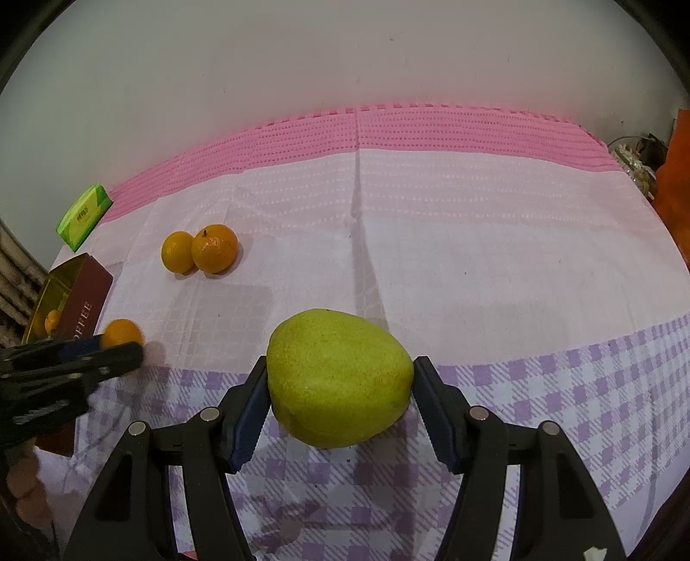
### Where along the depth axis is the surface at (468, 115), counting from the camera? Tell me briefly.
11.8 inches from the camera.

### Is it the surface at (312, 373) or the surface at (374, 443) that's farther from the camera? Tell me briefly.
The surface at (374, 443) lies farther out.

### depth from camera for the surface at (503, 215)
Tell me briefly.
It's 7.6 inches away.

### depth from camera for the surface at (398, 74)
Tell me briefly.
Close to 11.5 inches.

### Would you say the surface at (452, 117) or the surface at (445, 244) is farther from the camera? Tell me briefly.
The surface at (452, 117) lies farther out.

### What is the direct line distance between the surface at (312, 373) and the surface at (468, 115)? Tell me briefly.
Straight line: 16.2 inches.

